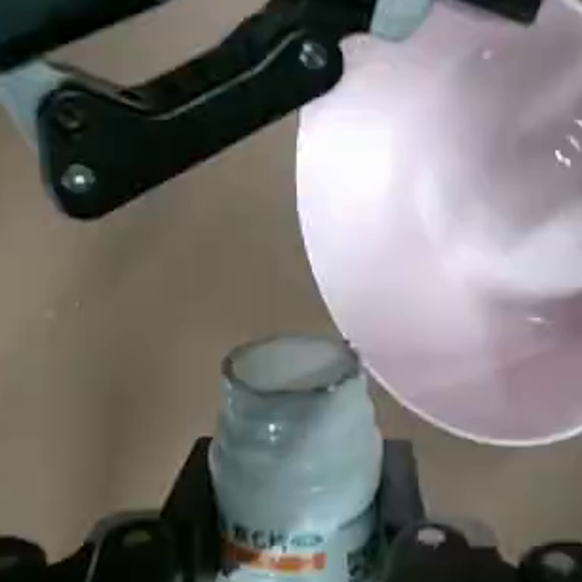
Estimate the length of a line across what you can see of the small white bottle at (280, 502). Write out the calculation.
Physical span ≈ 2.7 cm
Edge pixels: (215, 502), (375, 502)
Span in pixels = 375 − 215 = 160 px
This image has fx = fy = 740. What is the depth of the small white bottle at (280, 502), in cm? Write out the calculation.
Distance = focal length × physical span / span in pixels = 740 × 2.7 / 160 = 12.5 cm
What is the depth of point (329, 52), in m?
0.143
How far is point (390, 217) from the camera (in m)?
0.233
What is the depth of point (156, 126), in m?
0.133
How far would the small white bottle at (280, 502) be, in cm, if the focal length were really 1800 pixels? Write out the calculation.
Distance = focal length × physical span / span in pixels = 1800 × 2.7 / 160 = 30.4 cm
